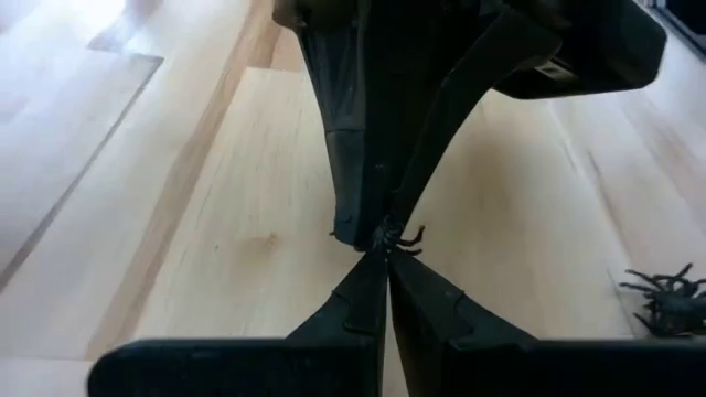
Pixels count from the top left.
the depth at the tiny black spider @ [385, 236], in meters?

Approximately 0.110 m.

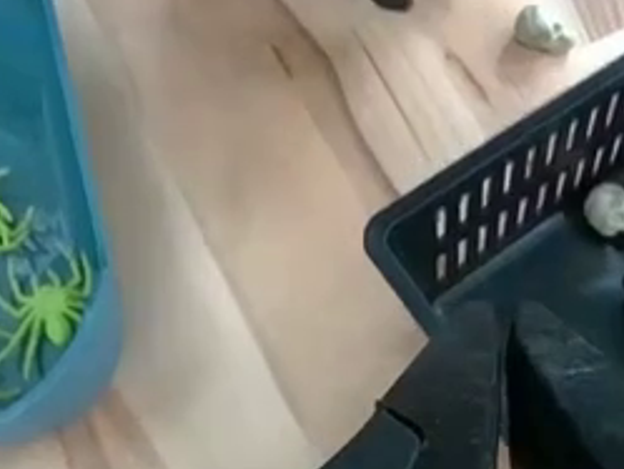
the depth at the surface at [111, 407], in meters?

Approximately 0.220 m.

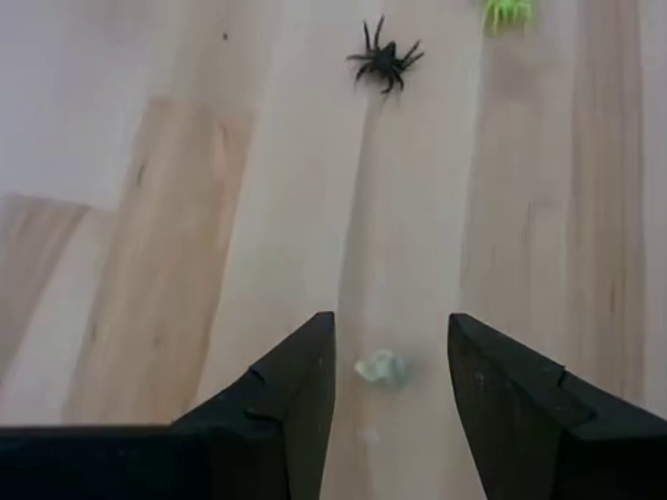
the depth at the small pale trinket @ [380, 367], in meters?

Approximately 0.163 m.

